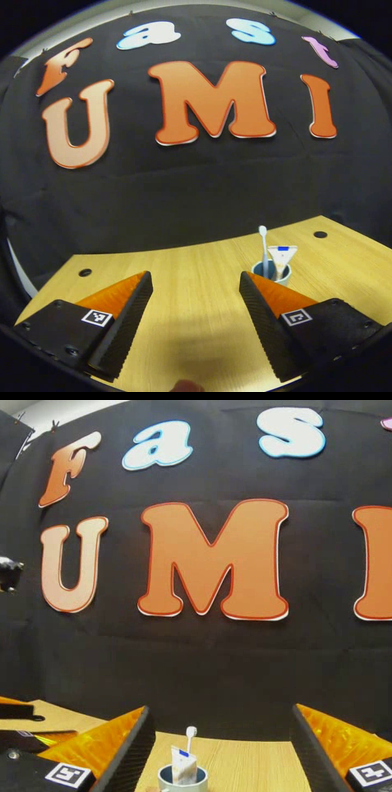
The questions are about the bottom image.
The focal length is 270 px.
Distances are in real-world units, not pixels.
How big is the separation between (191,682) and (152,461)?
68.3 cm

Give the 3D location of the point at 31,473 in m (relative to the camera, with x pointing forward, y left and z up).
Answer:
(0.828, 0.701, 0.570)

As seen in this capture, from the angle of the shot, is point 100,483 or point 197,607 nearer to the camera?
point 197,607

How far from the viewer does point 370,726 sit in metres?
0.460

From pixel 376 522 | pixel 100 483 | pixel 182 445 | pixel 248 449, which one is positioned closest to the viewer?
pixel 376 522

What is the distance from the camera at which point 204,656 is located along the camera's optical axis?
0.579 metres

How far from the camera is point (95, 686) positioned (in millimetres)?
678

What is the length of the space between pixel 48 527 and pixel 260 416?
77.3 centimetres

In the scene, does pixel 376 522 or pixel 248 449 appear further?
pixel 248 449

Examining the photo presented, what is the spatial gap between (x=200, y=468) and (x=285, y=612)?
459mm

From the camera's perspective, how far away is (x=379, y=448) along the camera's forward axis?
1.520 ft

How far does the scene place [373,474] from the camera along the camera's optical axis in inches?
18.53

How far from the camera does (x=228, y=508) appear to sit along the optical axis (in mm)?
572

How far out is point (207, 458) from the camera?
1.997 ft

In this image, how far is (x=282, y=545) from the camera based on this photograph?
20.84 inches

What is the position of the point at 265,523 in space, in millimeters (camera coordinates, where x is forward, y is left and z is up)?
(541, -150, 180)

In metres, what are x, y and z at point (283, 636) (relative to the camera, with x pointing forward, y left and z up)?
(0.527, -0.182, -0.099)

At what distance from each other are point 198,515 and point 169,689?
1.569ft

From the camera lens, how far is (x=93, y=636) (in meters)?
0.678

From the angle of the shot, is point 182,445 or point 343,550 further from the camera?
point 182,445

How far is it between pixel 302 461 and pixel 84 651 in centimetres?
81.4

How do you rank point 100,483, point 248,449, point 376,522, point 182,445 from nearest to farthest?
1. point 376,522
2. point 248,449
3. point 182,445
4. point 100,483

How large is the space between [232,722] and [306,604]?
0.359 meters
